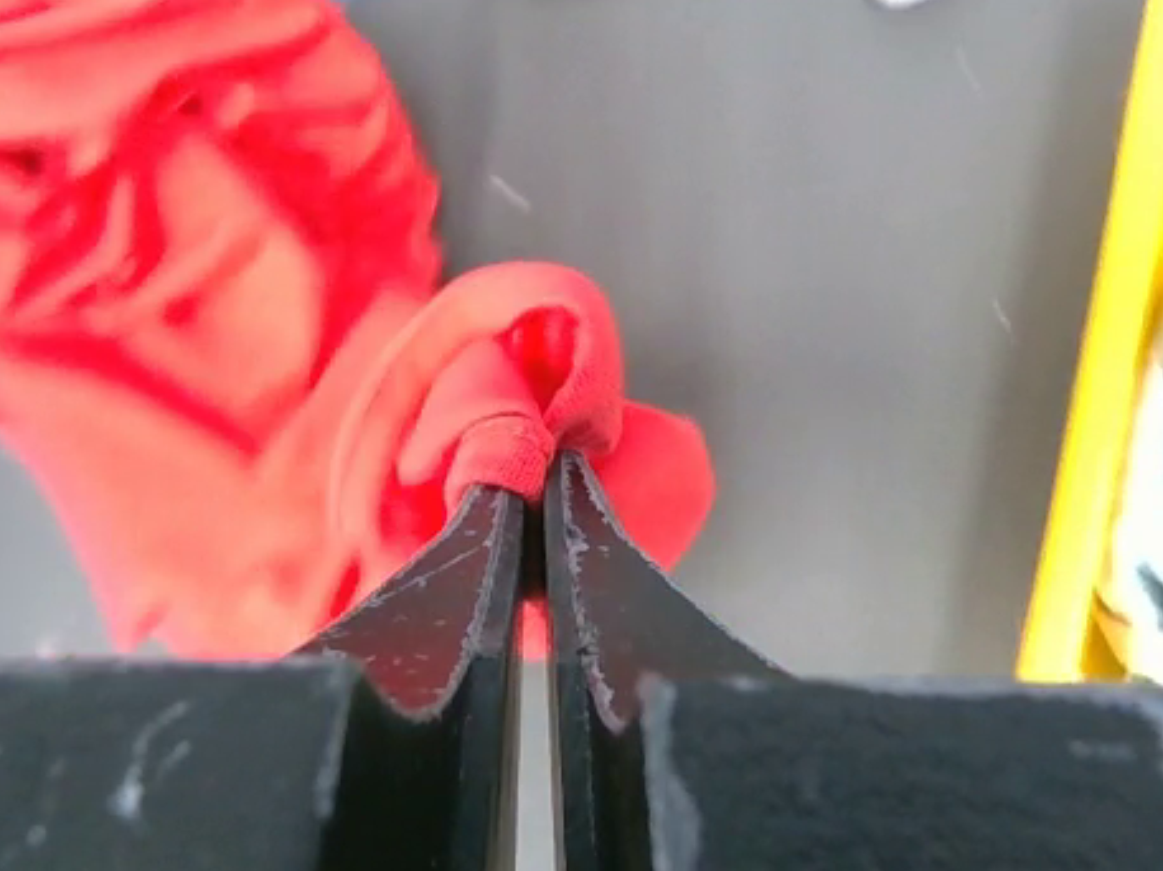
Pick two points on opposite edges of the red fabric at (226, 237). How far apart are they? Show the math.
Real size ~ 16.1 cm
Opposite edges: (6, 438), (391, 88)
Size in the image = sqrt((391 - 6)**2 + (438 - 88)**2) = 520 px
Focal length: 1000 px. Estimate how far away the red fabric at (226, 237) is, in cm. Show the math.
Distance from the camera = focal length * real size / size in the image = 1000 * 16.1 / 520 = 31.0 cm
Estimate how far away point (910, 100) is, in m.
0.343
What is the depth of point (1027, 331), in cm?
31.8
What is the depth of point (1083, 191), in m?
0.319
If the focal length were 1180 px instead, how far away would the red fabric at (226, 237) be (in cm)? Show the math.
Distance from the camera = focal length * real size / size in the image = 1180 * 16.1 / 520 = 36.5 cm
